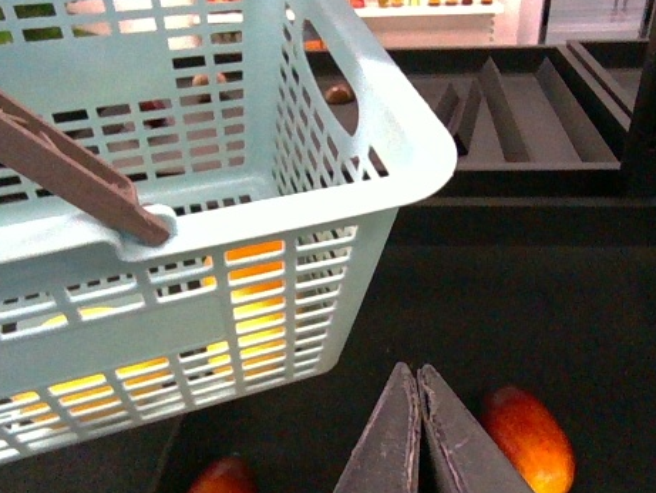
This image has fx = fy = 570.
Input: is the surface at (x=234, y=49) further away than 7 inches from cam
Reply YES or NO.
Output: YES.
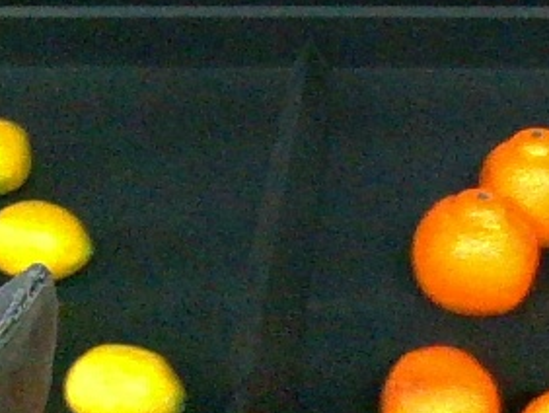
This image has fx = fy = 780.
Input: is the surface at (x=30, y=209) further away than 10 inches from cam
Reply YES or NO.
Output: YES.
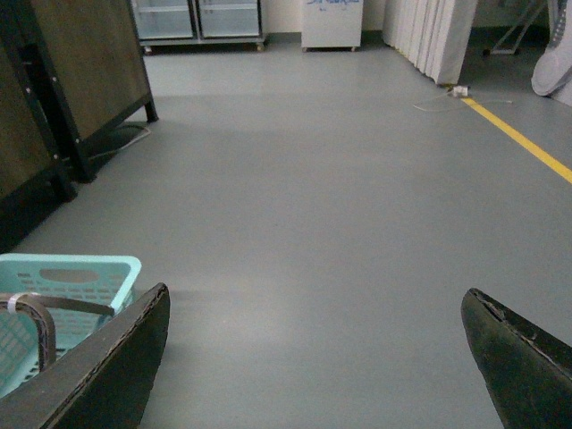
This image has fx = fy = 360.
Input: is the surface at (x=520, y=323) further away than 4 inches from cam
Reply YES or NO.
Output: NO.
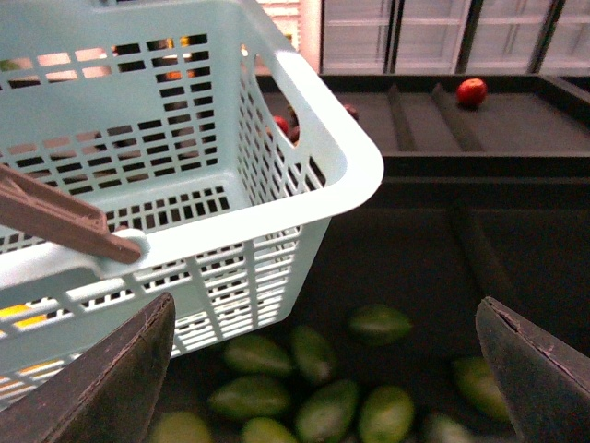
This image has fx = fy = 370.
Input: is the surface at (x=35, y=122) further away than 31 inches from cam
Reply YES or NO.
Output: NO.
